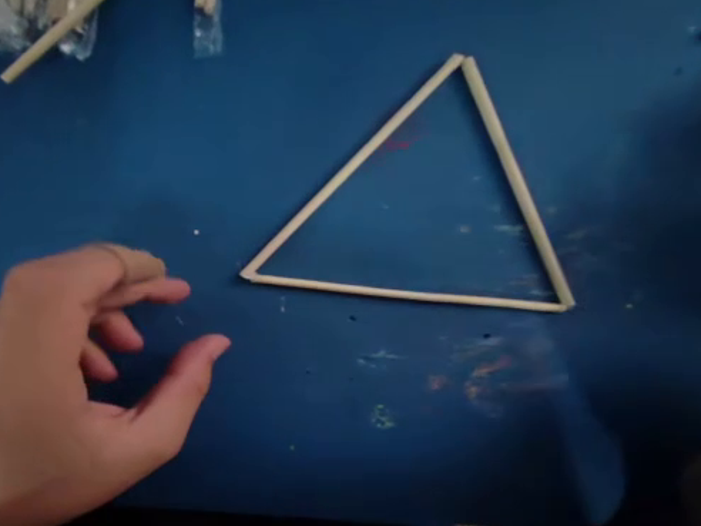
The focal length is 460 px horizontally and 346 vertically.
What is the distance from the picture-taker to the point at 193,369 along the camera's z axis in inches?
6.12

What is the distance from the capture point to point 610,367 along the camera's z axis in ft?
0.837

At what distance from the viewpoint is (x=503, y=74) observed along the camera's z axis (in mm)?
242

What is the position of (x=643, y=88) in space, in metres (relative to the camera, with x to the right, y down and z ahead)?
(0.104, -0.085, 0.261)

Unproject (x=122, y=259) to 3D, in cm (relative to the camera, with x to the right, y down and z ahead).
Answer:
(-6.1, -0.4, 11.8)

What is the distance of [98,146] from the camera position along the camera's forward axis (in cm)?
18.9

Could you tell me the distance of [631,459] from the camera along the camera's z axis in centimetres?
26.0

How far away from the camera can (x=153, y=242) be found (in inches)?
7.58

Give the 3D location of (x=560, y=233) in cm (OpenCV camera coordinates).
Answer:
(8.3, -1.3, 25.1)

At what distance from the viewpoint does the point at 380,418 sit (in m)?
0.219

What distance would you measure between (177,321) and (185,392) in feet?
0.183

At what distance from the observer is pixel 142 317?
7.42 inches

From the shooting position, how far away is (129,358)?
0.182 metres
